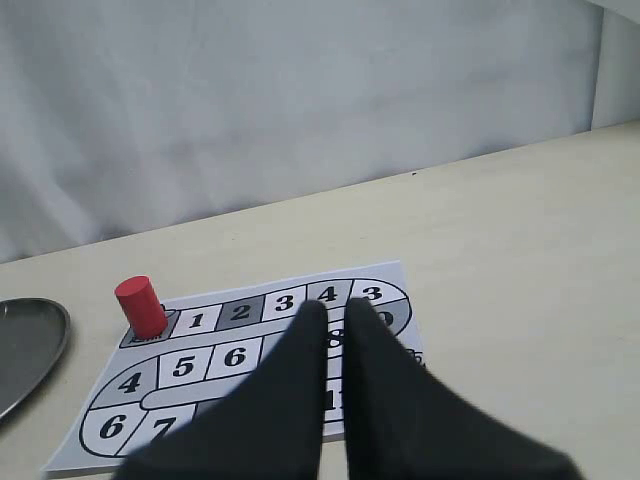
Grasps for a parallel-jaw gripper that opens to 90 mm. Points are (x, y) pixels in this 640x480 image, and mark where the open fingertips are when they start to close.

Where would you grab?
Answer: [[115, 323], [169, 297]]

